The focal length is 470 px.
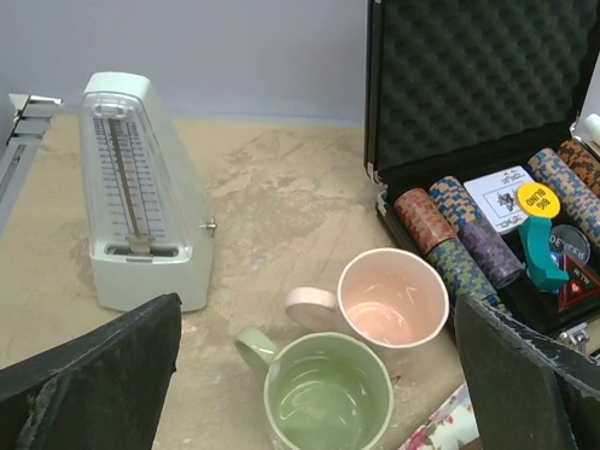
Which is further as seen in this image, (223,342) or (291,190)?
(291,190)

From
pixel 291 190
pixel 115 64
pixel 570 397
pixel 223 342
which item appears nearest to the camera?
pixel 570 397

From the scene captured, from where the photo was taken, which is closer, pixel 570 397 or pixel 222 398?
pixel 570 397

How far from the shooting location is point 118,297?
1.363ft

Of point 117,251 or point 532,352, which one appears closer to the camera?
point 532,352

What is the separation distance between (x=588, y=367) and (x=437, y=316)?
11.28 inches

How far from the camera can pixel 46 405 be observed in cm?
8.4

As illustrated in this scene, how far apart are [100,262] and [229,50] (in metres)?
0.301

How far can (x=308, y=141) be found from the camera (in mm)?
580

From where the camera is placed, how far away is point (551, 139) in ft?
1.797

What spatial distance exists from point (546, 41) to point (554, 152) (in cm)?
13.1

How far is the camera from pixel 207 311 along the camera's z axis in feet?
1.441

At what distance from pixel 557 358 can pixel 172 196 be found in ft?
1.030

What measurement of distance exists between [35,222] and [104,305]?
0.126 meters

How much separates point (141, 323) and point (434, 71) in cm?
41.4

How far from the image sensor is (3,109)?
59.3cm

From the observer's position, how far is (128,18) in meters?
0.534

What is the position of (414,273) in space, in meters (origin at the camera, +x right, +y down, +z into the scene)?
(0.096, 0.040, 0.388)

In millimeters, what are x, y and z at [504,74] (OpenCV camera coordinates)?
(222, -164, 493)

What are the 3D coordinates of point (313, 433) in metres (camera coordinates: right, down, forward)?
(0.011, 0.165, 0.371)

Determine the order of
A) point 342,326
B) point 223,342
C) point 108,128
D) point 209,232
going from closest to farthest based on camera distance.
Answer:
point 108,128 < point 342,326 < point 223,342 < point 209,232

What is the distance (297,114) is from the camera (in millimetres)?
630

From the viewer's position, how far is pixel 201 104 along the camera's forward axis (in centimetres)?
61.8
